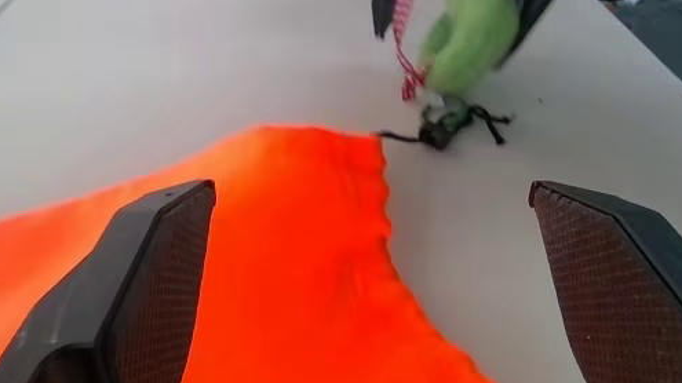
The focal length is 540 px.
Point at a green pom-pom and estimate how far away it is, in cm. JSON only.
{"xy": [467, 42], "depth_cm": 22.6}
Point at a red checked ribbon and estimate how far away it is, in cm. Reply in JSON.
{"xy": [415, 77], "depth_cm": 25.8}
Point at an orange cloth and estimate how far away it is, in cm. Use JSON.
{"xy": [320, 374], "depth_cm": 14.0}
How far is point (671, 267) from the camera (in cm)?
6.7
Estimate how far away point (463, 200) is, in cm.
20.9
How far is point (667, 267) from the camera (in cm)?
6.7
